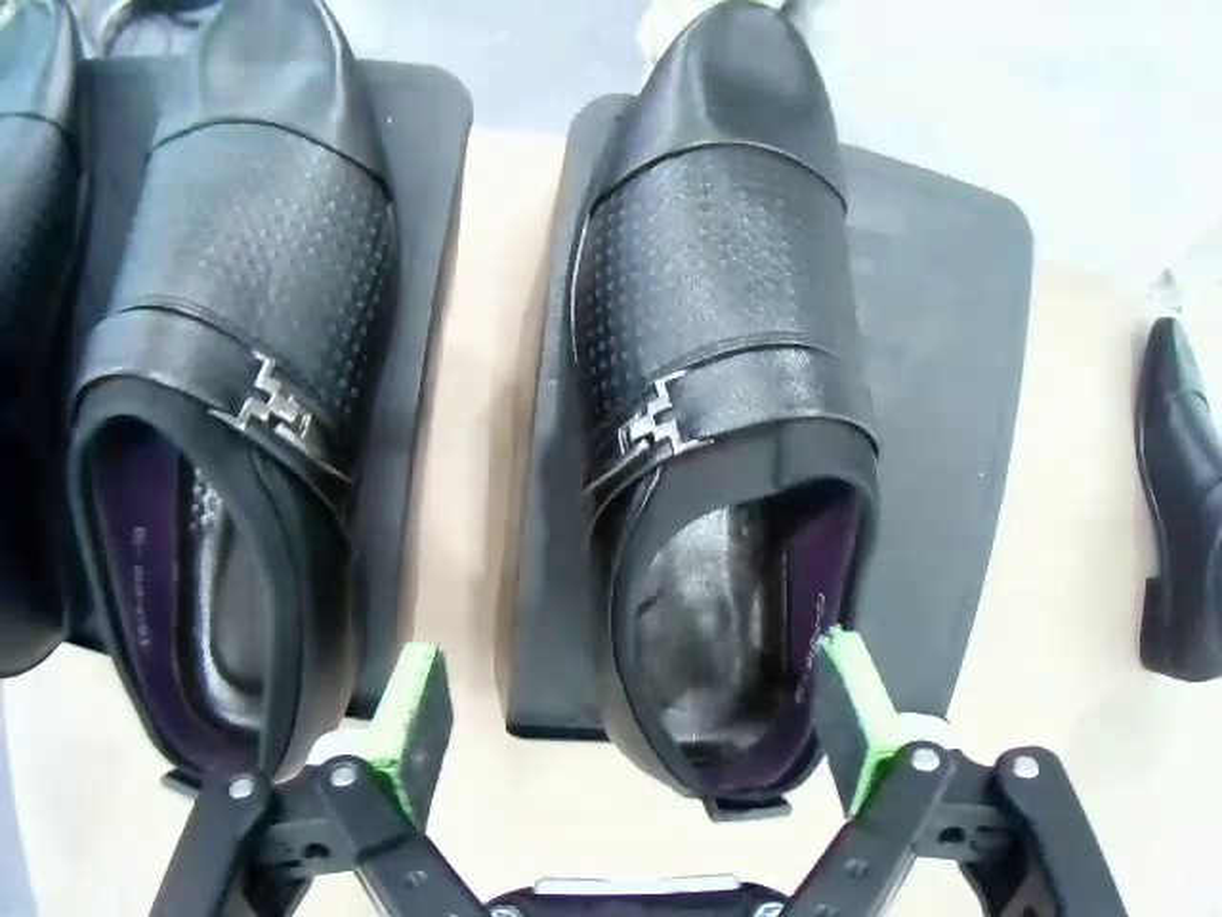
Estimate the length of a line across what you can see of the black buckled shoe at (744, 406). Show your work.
Real size ≈ 8.4 cm
Opposite edges: (584, 421), (869, 396)
Size in the image = √((869 - 584)² + (421 - 396)²) = 286 px
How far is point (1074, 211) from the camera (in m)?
0.415
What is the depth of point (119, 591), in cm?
16.7
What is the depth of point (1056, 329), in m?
0.399
